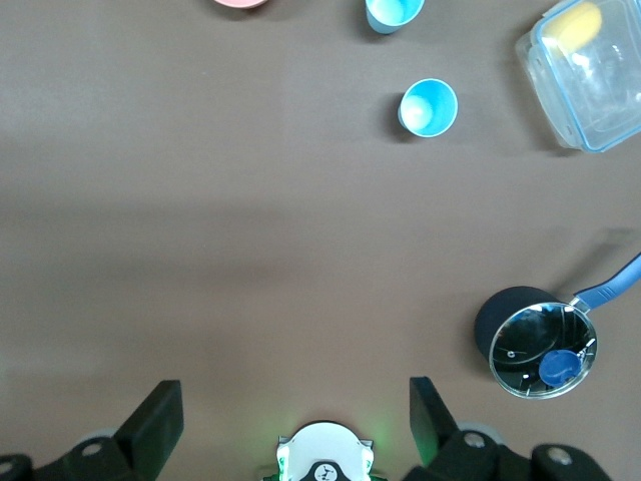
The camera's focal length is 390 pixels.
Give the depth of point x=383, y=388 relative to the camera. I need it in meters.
0.729 meters.
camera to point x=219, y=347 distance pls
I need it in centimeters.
70.8 centimeters.
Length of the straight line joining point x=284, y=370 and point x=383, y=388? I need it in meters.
0.188 meters.
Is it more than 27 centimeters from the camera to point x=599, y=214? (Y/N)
Y.
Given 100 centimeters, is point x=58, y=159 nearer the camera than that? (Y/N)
Y.
